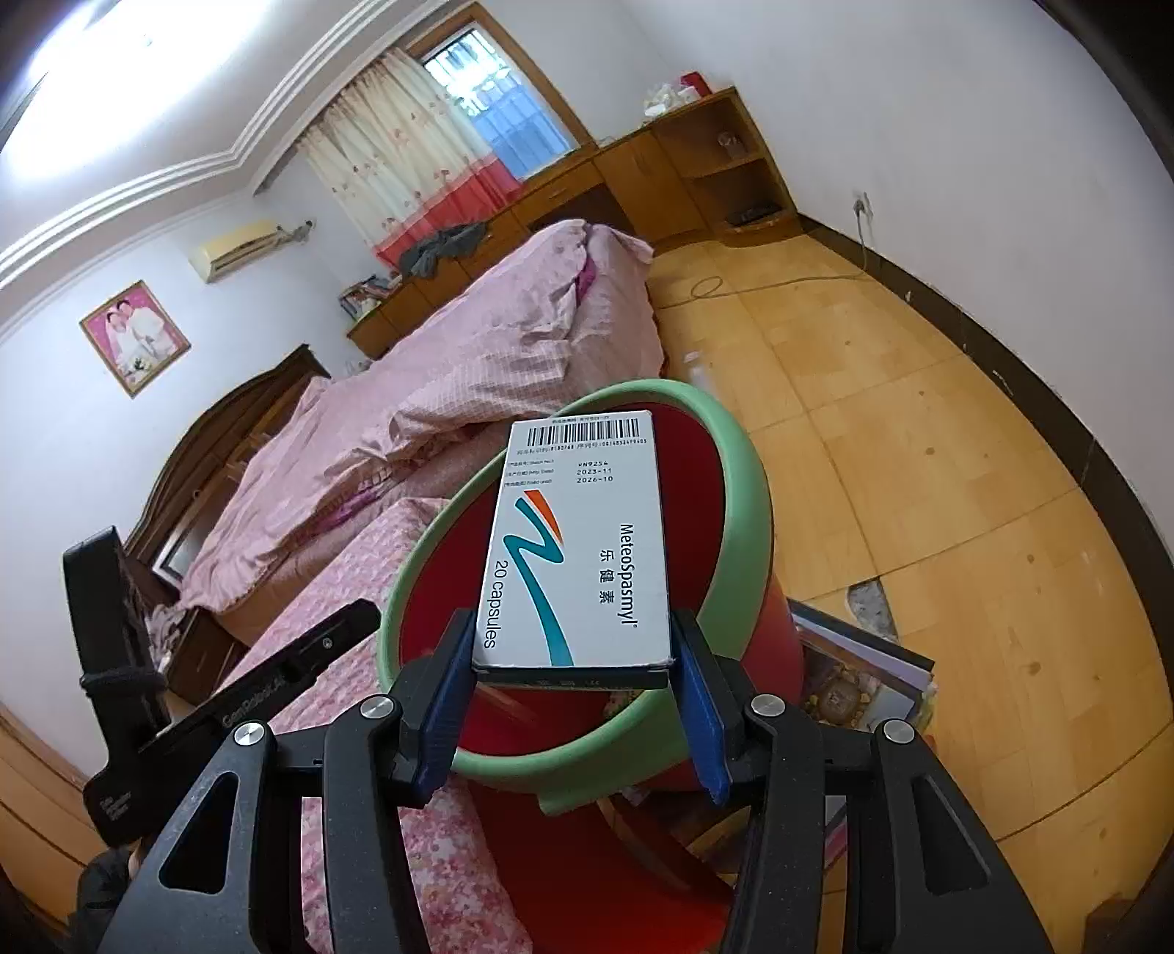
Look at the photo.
does moving the bin @ [749, 470] to the white medicine box @ [580, 544] mean bringing it closer to the camera or farther from the camera?
Answer: closer
Does the white medicine box @ [580, 544] come in narrower than 10 cm?
Answer: Yep.
